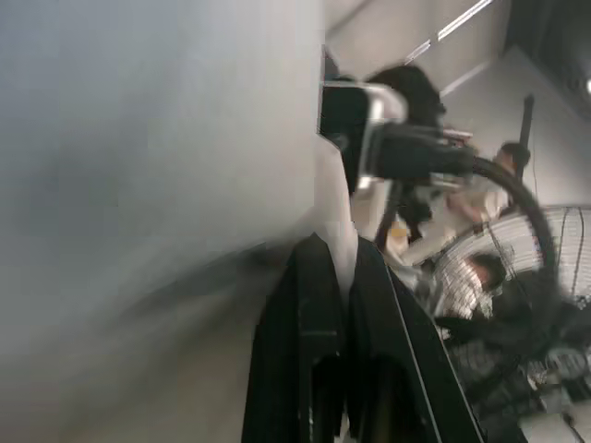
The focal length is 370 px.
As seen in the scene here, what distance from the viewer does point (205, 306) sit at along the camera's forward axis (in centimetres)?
7.9

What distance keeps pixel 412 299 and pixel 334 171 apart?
3.4cm

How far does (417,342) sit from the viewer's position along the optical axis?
62 millimetres

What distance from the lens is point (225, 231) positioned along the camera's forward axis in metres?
0.074

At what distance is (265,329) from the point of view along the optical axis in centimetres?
6.5

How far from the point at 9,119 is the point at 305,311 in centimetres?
6.5

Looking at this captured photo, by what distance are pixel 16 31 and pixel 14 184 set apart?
2.9 centimetres

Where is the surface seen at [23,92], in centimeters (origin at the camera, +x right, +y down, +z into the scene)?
(-5.2, -2.5, 6.8)

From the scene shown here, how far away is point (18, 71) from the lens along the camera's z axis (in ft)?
0.222

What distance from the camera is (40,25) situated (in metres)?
0.070

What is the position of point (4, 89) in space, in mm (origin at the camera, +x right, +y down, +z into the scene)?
(-54, -25, 66)

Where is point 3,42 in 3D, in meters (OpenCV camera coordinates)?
(-0.055, -0.034, 0.067)

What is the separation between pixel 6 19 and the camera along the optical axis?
2.68 inches

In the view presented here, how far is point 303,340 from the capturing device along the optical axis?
61mm

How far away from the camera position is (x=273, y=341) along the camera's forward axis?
0.205ft
